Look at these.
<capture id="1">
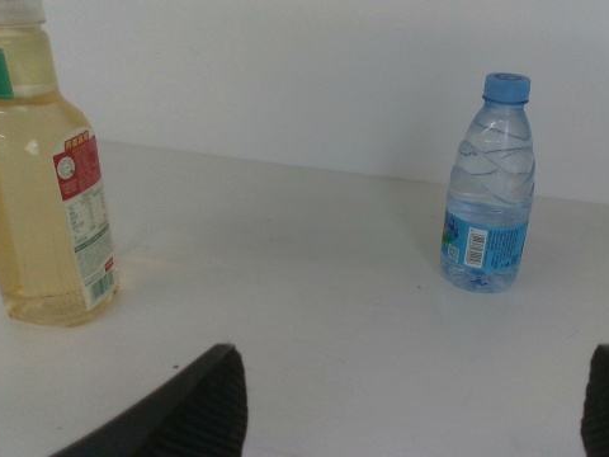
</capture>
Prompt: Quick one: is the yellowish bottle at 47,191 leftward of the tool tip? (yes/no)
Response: yes

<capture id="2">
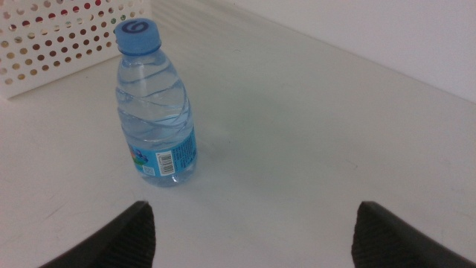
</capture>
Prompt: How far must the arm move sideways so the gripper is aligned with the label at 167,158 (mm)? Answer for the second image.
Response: left: 72 mm

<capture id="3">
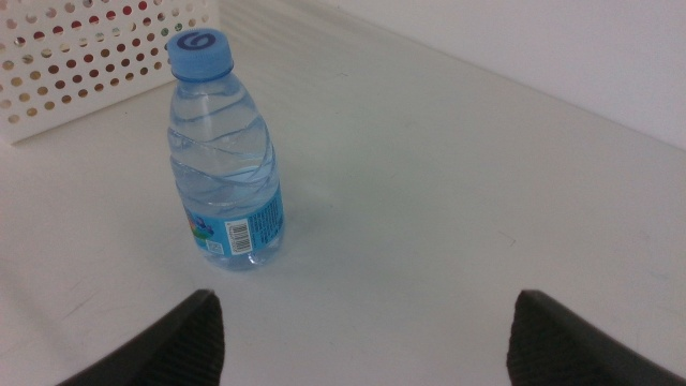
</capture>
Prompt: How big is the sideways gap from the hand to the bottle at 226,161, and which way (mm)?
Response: left: 74 mm

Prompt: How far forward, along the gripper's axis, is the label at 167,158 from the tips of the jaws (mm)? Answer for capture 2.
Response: about 188 mm

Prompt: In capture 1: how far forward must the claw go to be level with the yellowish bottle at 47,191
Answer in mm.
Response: about 221 mm

